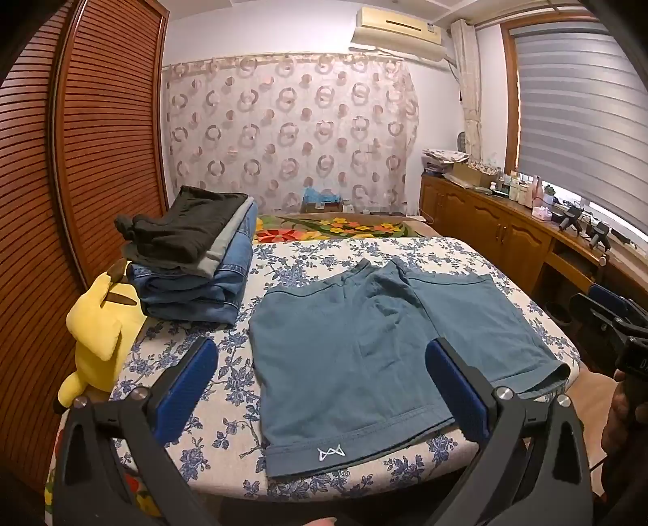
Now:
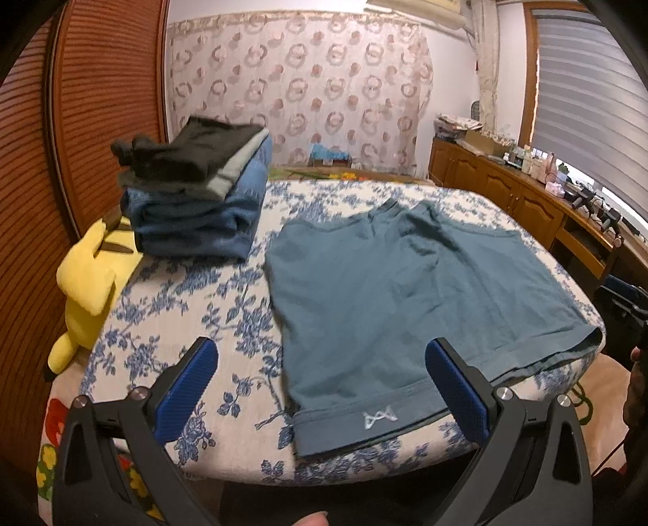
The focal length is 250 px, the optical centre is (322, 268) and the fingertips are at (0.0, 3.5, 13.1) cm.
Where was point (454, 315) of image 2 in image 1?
[408, 370]
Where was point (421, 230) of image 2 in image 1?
[388, 290]
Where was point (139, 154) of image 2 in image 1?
[139, 234]
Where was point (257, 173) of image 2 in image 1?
[241, 247]
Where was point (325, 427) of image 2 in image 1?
[288, 458]
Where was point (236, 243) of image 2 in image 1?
[225, 311]
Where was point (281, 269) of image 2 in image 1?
[261, 336]
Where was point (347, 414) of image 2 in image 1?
[306, 449]
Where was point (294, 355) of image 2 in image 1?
[268, 405]
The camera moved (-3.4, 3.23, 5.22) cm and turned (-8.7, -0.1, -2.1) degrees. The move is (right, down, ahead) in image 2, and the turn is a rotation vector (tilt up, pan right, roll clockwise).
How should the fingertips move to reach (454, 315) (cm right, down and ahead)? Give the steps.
Match in image 1: (408, 370)
Lens distortion: too large to triangulate
Depth ~ 21.5 cm
Right of the camera ~ 12.8 cm
Down from the camera ~ 4.5 cm
From the fingertips = (right, down, depth) - fingertips = (12.8, 4.5, 21.5) - (0.0, 3.5, 13.1) = (12.8, 1.0, 8.4) cm
Would the fingertips close on that exact spot? no
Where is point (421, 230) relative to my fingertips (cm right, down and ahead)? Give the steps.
Match in image 1: (388, 290)
Lens distortion: too large to triangulate
Depth ~ 32.2 cm
Right of the camera ~ 13.7 cm
Down from the camera ~ -5.2 cm
From the fingertips = (right, down, depth) - fingertips = (13.7, -5.2, 32.2) - (0.0, 3.5, 13.1) = (13.7, -8.7, 19.1) cm
Would the fingertips close on that exact spot? no
